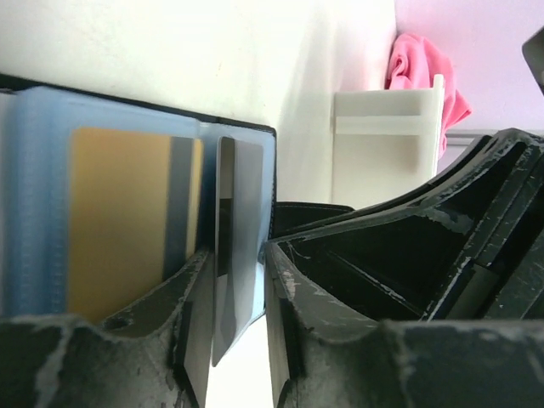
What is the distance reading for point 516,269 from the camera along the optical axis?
135 mm

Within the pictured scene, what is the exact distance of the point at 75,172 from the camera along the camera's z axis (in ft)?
0.257

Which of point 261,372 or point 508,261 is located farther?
point 261,372

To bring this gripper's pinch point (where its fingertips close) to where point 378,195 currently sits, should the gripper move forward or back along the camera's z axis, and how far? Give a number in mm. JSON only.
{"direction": "forward", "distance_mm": 163}

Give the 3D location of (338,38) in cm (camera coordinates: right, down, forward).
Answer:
(5.4, -13.4, 30.3)

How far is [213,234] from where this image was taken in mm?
135

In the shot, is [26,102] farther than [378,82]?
No

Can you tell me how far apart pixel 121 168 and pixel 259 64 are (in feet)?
0.368

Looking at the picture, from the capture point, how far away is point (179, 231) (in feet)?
0.381

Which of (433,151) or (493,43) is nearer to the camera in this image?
(433,151)

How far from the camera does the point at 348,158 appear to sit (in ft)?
1.032

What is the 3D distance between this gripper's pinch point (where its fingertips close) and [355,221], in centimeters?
5.3

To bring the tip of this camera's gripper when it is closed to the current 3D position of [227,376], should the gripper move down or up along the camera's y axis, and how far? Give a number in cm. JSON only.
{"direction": "down", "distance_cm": 6.7}

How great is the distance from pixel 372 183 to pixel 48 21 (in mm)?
268

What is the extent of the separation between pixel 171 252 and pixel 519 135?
0.415 ft

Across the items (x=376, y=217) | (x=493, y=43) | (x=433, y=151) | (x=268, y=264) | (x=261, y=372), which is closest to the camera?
(x=268, y=264)

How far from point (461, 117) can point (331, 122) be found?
37.1cm

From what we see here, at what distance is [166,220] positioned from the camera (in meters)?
0.108

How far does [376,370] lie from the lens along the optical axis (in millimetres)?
38

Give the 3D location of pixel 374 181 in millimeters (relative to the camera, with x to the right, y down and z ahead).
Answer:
(83, -18, 310)

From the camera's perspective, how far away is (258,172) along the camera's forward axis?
0.162 metres

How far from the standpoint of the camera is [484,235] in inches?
5.51

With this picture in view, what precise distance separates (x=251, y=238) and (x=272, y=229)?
30 millimetres

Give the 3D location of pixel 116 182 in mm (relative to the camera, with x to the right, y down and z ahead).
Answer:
(-39, -5, 89)

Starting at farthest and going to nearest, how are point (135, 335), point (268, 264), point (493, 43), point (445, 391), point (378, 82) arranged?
1. point (493, 43)
2. point (378, 82)
3. point (268, 264)
4. point (135, 335)
5. point (445, 391)

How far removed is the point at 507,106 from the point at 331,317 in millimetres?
753

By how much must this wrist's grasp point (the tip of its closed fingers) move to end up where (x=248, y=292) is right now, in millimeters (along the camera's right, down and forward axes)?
(3, 21, 17)
